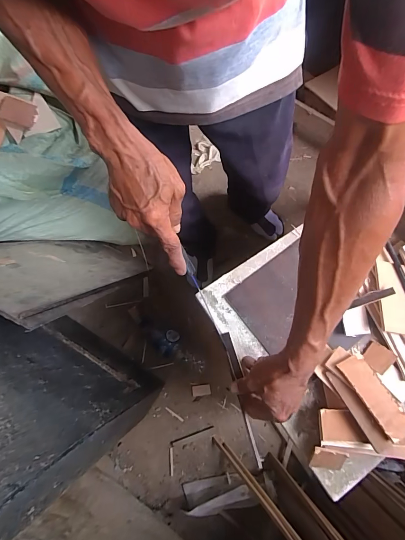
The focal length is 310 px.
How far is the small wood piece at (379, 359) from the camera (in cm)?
46.7
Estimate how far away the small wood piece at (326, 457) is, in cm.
41.8
